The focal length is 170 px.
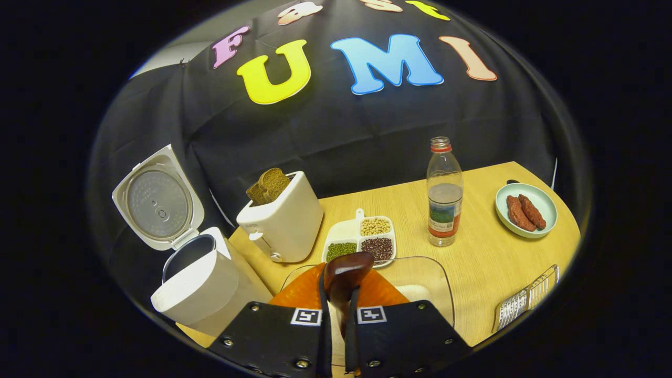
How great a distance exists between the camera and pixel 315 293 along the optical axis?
0.087m

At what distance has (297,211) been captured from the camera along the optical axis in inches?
14.88

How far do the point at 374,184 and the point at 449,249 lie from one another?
42.5 cm

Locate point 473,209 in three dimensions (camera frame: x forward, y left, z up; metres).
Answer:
(0.333, -0.346, -0.050)

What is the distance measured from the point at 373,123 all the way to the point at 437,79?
0.340 m

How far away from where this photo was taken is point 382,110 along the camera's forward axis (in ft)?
1.677

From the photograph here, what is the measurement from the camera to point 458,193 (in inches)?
8.92

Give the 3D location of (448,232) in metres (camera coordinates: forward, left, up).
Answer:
(0.264, -0.208, -0.086)

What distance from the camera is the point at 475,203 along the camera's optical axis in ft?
1.126

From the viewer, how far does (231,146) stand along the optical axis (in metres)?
0.634

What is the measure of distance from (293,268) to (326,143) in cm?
48.0

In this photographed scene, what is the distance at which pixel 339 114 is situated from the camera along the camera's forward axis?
0.543 meters

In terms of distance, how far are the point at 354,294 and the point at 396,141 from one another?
579 millimetres

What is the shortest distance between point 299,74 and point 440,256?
76.5 centimetres

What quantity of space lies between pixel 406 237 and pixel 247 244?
498 millimetres

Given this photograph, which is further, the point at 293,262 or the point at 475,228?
the point at 293,262

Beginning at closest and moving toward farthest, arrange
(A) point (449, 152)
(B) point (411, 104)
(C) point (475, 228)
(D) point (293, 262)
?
(A) point (449, 152), (C) point (475, 228), (D) point (293, 262), (B) point (411, 104)

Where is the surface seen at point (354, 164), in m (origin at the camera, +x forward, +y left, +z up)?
(0.627, -0.061, 0.117)

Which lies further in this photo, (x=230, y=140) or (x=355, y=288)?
(x=230, y=140)

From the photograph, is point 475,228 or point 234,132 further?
point 234,132

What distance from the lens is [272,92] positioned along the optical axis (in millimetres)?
522

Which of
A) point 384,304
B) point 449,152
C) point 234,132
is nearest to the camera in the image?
point 384,304

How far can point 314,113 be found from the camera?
21.73 inches
